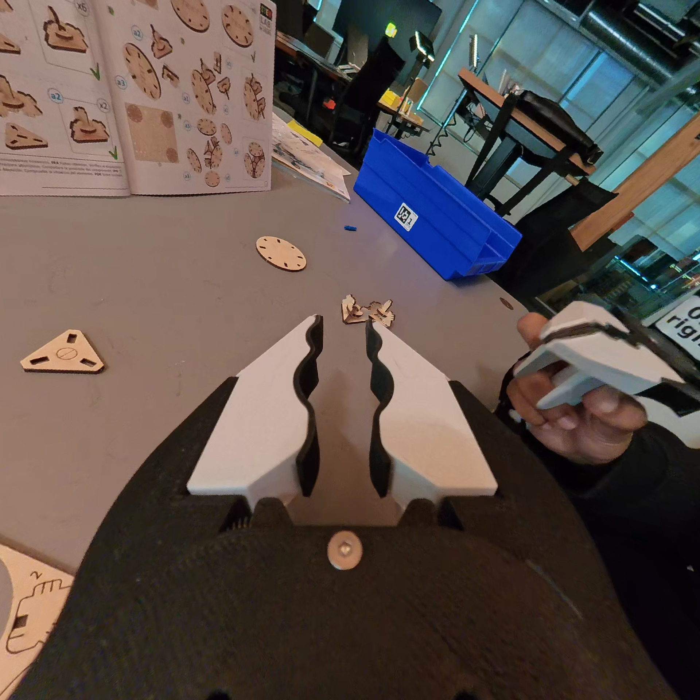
**Which one is more in the foreground, the spot at pixel <600, 539> or the spot at pixel <375, 3>? Tell me briefly.**
The spot at pixel <600, 539>.

**Looking at this photo, is the spot at pixel <452, 500> or the spot at pixel <546, 262> farther from where the picture was taken? Tell me briefly.**
The spot at pixel <546, 262>, by depth.

**From where this photo was taken, how far away is the spot at pixel <393, 241>? (Unit: inches) Tell me briefly.**
Approximately 19.7 in.

**What's the distance to the spot at pixel <177, 445> from the camera position? (Unit: inches) Tell me briefly.**
Looks like 2.9 in.

**Find the distance between the spot at pixel <463, 376> and the camera. (Unit: inches) Answer in a sentence.**
Its depth is about 13.1 in.

**Between the spot at pixel <463, 376> and the spot at pixel <600, 539>, what's the distance? (Unit: inches) Answer in a sentence.**
That's roughly 7.3 in.

**What is the direct line distance between the spot at pixel <375, 3> and the spot at pixel <393, 241>? (Unit: inches) Answer in a sentence.**
My estimate is 256.3 in.

